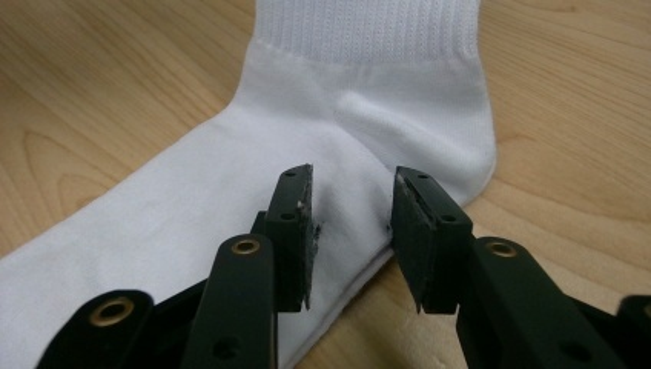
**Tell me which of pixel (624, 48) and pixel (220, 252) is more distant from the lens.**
pixel (624, 48)

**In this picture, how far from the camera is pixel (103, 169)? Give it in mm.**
125 mm

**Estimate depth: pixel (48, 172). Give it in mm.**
124 mm

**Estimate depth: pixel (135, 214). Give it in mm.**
100 mm

